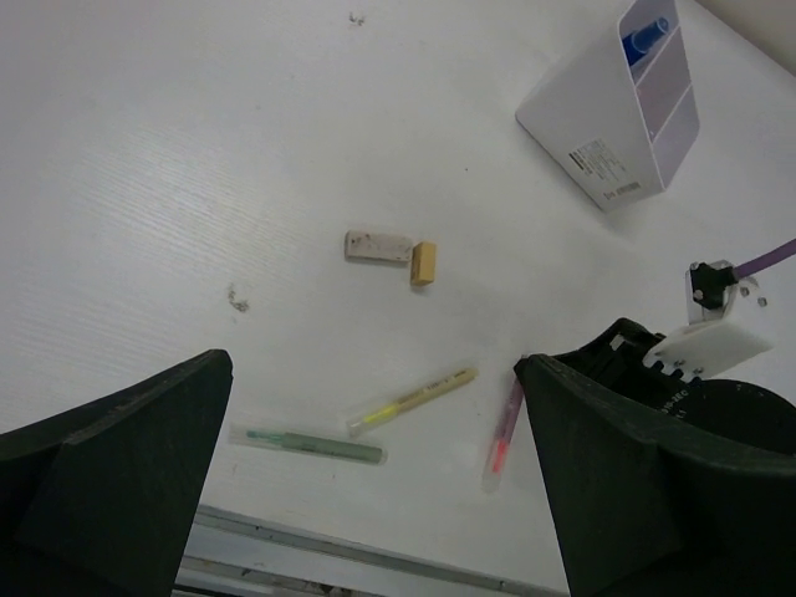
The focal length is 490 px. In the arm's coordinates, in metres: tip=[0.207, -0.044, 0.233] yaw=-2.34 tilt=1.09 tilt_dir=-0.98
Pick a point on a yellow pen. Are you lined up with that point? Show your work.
Yellow pen: pixel (402, 404)
Spot straight below the gripper: (274, 377)
Offset right in the picture ≈ 0.100 m
Offset up in the picture ≈ -0.020 m
Picture right, in the arm's axes = (cos(yaw), sin(yaw)) = (cos(-2.34), sin(-2.34)) = (-0.696, -0.718)
Picture up, in the arm's axes = (-sin(yaw), cos(yaw)) = (0.718, -0.696)
Move = offset right · picture right + offset up · picture up = 0.100 · (-0.696, -0.718) + (-0.020) · (0.718, -0.696) = (-0.084, -0.058) m
Goal = tip + move = (0.207, -0.044) + (-0.084, -0.058) = (0.123, -0.102) m
Distance to move = √((-0.084)² + (-0.058)²) = 0.102 m
Lined up (within 0.02 m)? 0.102 ≥ 0.02, so no
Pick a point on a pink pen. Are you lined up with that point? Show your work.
Pink pen: pixel (504, 432)
Spot straight below the gripper: (274, 377)
Offset right in the picture ≈ 0.195 m
Offset up in the picture ≈ -0.045 m
Picture right, in the arm's axes = (cos(yaw), sin(yaw)) = (cos(-2.34), sin(-2.34)) = (-0.696, -0.718)
Picture up, in the arm's axes = (-sin(yaw), cos(yaw)) = (0.718, -0.696)
Move = offset right · picture right + offset up · picture up = 0.195 · (-0.696, -0.718) + (-0.045) · (0.718, -0.696) = (-0.168, -0.109) m
Goal = tip + move = (0.207, -0.044) + (-0.168, -0.109) = (0.039, -0.153) m
Distance to move = √((-0.168)² + (-0.109)²) = 0.200 m
Lined up (within 0.02 m)? 0.200 ≥ 0.02, so no
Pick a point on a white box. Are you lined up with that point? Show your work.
White box: pixel (617, 123)
Spot straight below the gripper: (274, 377)
Offset right in the picture ≈ 0.261 m
Offset up in the picture ≈ 0.212 m
Picture right, in the arm's axes = (cos(yaw), sin(yaw)) = (cos(-2.34), sin(-2.34)) = (-0.696, -0.718)
Picture up, in the arm's axes = (-sin(yaw), cos(yaw)) = (0.718, -0.696)
Move = offset right · picture right + offset up · picture up = 0.261 · (-0.696, -0.718) + 0.212 · (0.718, -0.696) = (-0.029, -0.335) m
Goal = tip + move = (0.207, -0.044) + (-0.029, -0.335) = (0.178, -0.379) m
Distance to move = √((-0.029)² + (-0.335)²) = 0.336 m
Lined up (within 0.02 m)? 0.336 ≥ 0.02, so no
